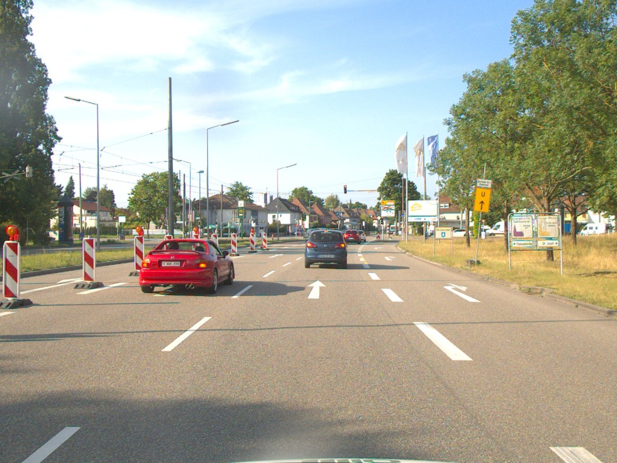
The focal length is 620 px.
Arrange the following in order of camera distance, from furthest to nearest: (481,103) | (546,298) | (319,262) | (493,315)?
(481,103), (319,262), (546,298), (493,315)

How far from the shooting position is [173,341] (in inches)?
336

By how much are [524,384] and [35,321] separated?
7726 millimetres

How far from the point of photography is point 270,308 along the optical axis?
39.8 feet

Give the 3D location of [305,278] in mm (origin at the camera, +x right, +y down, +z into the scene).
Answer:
(-89, 1391, 19259)

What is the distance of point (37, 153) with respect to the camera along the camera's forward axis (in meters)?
70.0

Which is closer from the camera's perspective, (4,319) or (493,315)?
(4,319)

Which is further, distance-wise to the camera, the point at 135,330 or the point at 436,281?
the point at 436,281

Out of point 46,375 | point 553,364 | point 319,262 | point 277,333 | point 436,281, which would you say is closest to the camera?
point 46,375

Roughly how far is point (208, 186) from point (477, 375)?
4056cm

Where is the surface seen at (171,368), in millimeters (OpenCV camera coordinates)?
(-1512, 1435, 6876)

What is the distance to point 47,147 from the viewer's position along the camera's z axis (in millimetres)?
73024

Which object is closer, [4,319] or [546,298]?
[4,319]

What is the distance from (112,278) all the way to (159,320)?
9.02 m

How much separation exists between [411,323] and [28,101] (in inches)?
2705

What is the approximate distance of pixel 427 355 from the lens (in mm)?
7670

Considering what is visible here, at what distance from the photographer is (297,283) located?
17.9 meters

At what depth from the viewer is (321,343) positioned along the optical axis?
8423 millimetres

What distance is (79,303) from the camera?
497 inches

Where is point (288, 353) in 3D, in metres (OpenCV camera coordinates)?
(-0.25, 1.46, 7.80)

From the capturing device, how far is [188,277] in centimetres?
1329

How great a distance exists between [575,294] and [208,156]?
35175mm

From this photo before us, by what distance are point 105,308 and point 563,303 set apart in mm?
9649
